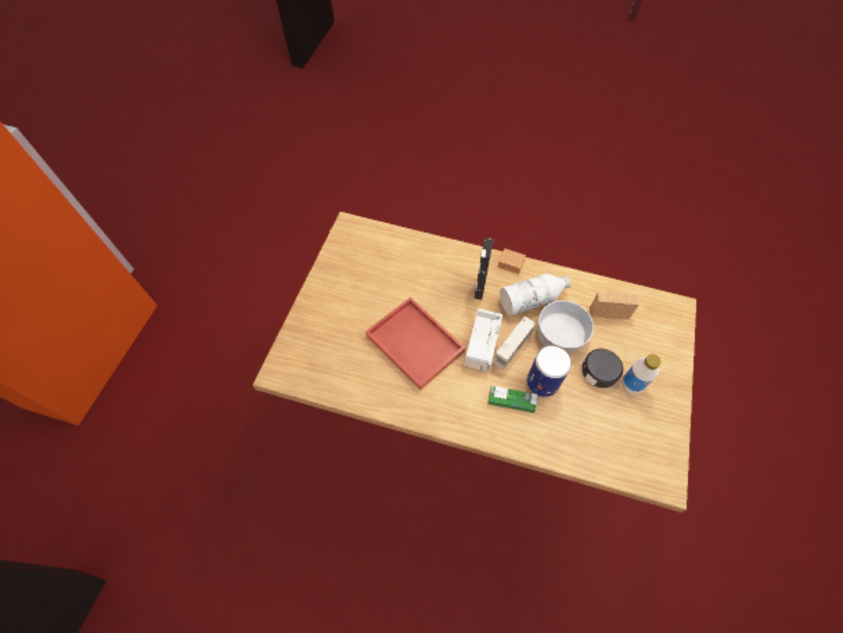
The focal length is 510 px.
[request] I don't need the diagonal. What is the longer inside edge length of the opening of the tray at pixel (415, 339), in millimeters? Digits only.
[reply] 172
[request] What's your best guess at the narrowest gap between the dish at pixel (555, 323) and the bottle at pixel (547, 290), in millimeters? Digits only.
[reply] 11
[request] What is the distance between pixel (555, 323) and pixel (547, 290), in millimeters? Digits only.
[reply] 85
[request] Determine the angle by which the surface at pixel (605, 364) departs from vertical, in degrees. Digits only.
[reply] 90
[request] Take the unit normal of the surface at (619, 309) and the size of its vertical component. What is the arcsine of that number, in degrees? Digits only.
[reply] 2
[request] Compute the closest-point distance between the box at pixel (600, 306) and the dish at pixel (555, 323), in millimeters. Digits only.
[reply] 27
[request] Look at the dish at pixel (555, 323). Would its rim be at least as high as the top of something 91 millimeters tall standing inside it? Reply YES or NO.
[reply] NO
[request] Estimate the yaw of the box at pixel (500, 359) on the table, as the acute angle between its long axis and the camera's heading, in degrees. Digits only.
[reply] 38
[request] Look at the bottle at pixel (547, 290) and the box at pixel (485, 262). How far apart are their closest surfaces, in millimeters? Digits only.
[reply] 38
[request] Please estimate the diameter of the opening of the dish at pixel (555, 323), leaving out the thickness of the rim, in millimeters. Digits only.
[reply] 121
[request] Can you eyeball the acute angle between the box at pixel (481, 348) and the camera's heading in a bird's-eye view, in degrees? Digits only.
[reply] 16
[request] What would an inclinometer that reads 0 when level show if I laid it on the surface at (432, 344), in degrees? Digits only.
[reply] 0
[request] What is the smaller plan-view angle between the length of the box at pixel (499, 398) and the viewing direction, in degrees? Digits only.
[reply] 78
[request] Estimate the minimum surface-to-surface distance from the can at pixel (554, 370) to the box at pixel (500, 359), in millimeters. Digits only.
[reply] 48
